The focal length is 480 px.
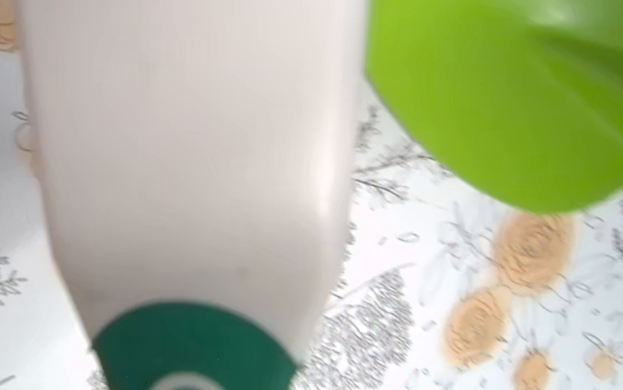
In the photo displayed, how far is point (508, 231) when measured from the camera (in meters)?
0.226

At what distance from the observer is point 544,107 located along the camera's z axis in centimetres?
13.7

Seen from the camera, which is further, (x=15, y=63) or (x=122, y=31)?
(x=15, y=63)

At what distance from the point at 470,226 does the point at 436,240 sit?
1.6cm

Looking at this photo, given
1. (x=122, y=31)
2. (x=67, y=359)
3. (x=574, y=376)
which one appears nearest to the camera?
(x=122, y=31)

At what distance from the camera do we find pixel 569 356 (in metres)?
0.254

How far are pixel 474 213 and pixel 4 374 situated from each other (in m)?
0.188

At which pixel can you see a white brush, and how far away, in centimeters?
(189, 39), 4.3 centimeters

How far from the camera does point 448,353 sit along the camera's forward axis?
225 millimetres

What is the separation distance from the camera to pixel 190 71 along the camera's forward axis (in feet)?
0.142

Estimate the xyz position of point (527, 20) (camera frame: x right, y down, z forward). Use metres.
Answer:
(0.051, -0.041, 0.135)

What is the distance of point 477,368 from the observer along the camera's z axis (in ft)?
0.764

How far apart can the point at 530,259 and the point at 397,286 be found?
0.205 feet

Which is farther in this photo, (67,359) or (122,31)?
(67,359)

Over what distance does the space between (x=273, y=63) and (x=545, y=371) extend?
0.243m

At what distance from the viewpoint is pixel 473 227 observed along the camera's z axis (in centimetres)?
21.8

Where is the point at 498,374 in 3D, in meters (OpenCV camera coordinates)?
(0.076, 0.072, 0.239)

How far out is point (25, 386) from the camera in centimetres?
15.1
